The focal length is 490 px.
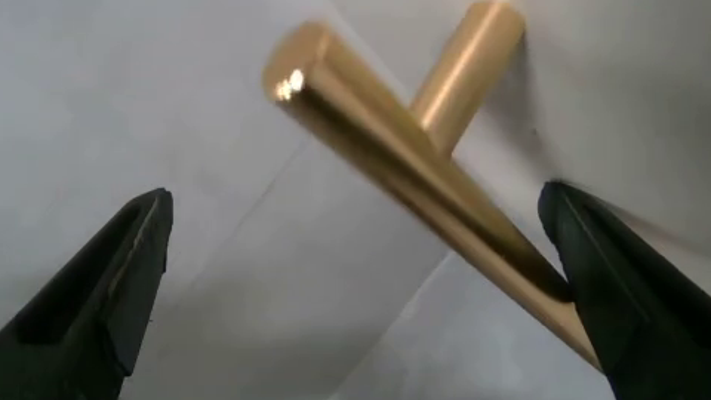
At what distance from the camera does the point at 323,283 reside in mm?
750

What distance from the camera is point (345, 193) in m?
0.69

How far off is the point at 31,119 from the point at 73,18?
0.11 meters

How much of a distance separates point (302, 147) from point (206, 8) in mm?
203

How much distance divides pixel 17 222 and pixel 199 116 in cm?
22.8

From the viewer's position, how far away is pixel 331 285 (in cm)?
75.9

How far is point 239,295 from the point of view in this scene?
68.4 cm

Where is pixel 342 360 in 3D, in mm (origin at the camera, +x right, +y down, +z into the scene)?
(-24, 288, 860)

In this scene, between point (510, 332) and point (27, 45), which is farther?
point (510, 332)

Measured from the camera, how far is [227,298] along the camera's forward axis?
677mm

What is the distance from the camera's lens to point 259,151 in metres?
0.59

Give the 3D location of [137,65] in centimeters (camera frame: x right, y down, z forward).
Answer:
(-22.3, -13.7, 48.0)

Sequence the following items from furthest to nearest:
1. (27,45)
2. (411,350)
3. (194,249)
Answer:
(411,350) > (194,249) > (27,45)

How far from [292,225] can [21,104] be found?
1.146 ft

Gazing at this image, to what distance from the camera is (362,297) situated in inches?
31.74

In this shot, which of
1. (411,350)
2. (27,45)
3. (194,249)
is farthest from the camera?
(411,350)

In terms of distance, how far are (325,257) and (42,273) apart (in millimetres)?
371

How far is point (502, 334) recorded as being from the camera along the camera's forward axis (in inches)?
30.21

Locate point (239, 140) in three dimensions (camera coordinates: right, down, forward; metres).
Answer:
(-0.140, -0.072, 0.573)

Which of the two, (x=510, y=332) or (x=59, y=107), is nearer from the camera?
(x=59, y=107)

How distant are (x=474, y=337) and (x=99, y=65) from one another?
0.66 metres

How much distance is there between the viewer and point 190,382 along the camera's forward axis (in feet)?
2.35

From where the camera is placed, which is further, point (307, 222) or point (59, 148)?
point (307, 222)
